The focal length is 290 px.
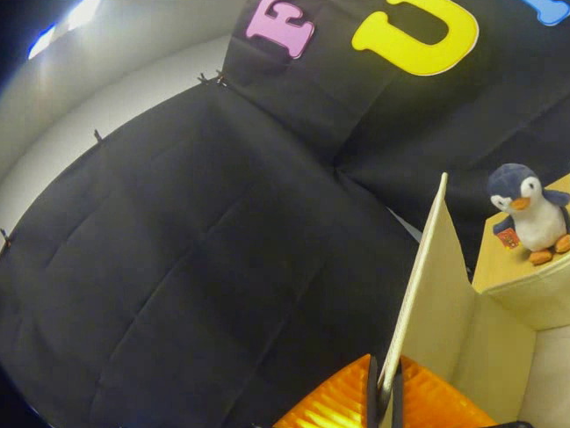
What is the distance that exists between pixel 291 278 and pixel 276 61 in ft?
2.91

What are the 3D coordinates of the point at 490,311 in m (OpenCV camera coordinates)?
(0.258, 0.145, 0.282)

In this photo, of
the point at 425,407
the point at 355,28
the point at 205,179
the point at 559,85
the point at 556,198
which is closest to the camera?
the point at 425,407

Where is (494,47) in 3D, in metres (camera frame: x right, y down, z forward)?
(0.457, -0.518, 0.471)

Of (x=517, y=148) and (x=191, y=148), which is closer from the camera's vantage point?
(x=517, y=148)

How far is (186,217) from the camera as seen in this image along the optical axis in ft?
2.93

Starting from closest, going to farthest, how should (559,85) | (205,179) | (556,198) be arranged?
(556,198)
(559,85)
(205,179)

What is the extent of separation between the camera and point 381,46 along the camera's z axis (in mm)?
681

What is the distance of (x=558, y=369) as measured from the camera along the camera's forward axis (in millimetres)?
197

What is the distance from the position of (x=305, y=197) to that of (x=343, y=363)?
0.64m

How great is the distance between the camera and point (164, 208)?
89.2cm

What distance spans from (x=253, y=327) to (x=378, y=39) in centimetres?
101.1

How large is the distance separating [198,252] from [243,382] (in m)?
0.44

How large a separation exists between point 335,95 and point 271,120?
1.094 feet

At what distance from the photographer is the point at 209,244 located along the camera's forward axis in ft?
2.85

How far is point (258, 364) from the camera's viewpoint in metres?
0.72

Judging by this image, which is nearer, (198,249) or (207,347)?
(207,347)

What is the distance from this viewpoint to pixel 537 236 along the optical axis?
38.2cm

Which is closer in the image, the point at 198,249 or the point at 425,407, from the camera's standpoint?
the point at 425,407

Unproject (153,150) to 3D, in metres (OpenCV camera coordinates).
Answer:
(-0.515, -0.273, 0.984)

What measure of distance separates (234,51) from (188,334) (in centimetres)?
118.7

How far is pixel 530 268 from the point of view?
429 mm

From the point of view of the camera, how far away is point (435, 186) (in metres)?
0.89
